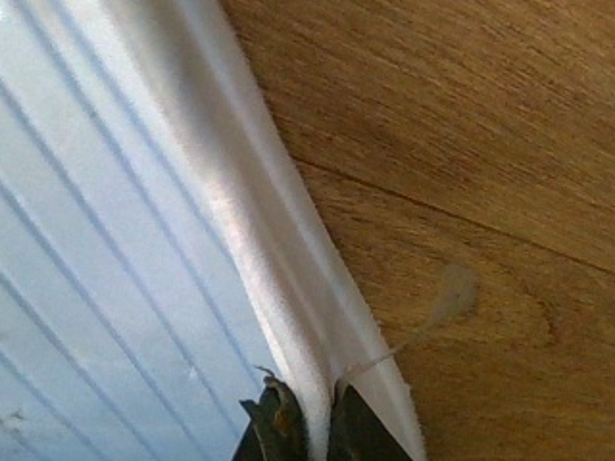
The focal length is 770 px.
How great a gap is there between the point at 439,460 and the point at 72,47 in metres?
0.118

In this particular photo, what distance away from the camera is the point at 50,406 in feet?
0.425

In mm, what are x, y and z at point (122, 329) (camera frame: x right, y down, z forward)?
(-30, 16, 120)

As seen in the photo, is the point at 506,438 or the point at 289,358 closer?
the point at 289,358

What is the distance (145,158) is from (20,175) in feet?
0.058

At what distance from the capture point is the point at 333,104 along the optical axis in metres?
0.109

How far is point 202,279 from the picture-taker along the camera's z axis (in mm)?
116

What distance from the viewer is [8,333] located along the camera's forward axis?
119mm

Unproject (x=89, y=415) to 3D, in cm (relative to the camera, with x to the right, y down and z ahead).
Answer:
(-3.8, 3.3, 13.1)

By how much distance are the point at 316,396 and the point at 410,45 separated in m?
0.048

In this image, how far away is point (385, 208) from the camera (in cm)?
12.2

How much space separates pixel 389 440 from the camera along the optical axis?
0.281 ft

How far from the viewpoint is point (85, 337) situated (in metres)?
0.121

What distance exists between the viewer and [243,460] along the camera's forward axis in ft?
0.261

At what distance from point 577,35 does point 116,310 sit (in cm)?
7.7

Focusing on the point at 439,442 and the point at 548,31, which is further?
the point at 439,442

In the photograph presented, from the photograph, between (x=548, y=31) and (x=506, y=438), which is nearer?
(x=548, y=31)

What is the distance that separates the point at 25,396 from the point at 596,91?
0.102m

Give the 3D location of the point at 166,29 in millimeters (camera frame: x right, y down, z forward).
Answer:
(-18, -25, 95)

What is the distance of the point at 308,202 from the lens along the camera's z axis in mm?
118

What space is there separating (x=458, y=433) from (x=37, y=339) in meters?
0.089
